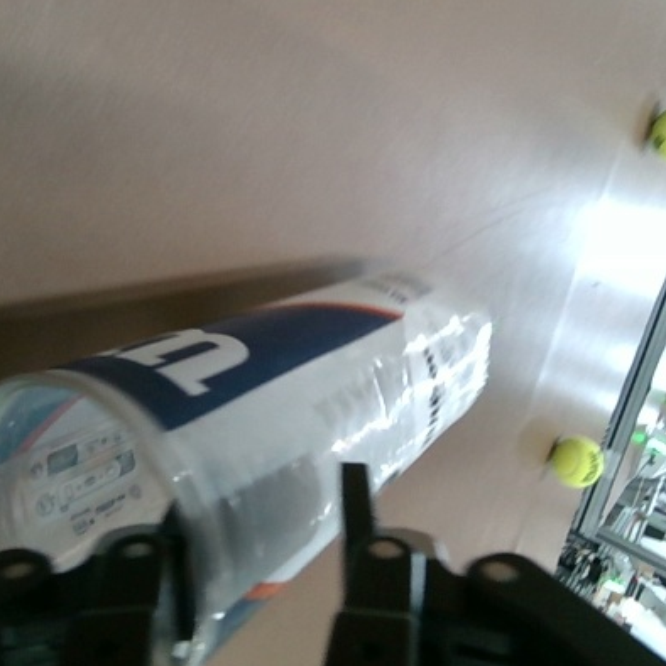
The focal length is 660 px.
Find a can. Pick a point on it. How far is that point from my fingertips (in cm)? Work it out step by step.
Where the fingertips would meet: pixel (278, 523), depth ≈ 16.4 cm
Can: pixel (230, 421), depth ≈ 15.0 cm
Forward = object depth − fingertip depth = 15.0 − 16.4 = -1.4 cm
Right of the fingertips ≈ -1.0 cm
Down from the fingertips ≈ -2.9 cm
Total distance = √(forward² + right² + down²) = √((-1.4)² + (-1.0)² + (-2.9)²) = 3.4 cm
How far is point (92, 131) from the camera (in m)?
0.17
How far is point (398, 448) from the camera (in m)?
0.21
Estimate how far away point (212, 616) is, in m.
0.13
